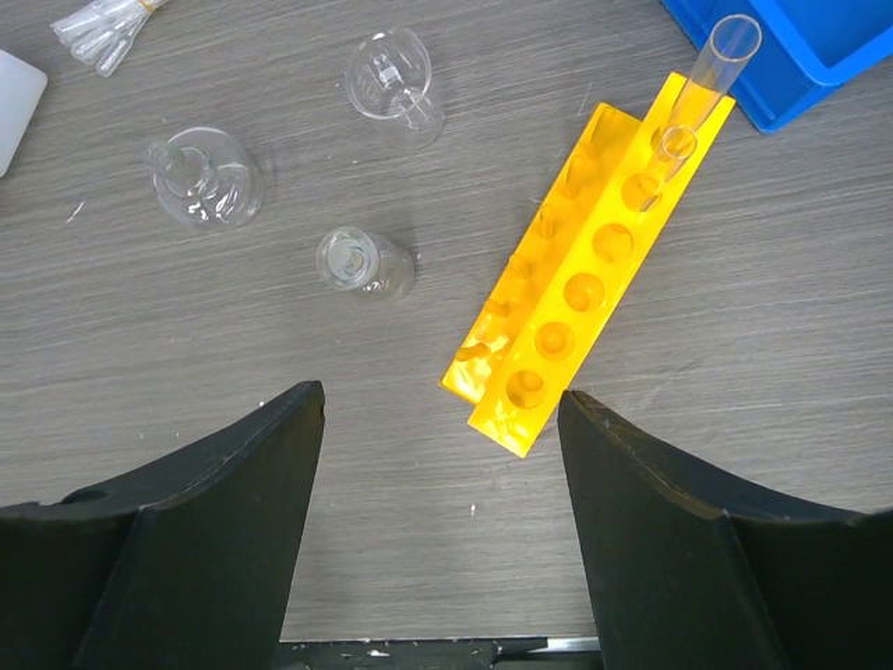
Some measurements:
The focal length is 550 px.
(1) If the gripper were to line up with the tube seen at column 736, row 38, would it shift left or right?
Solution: Right
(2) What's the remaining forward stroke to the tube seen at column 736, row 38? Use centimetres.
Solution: Roughly 14.6 centimetres
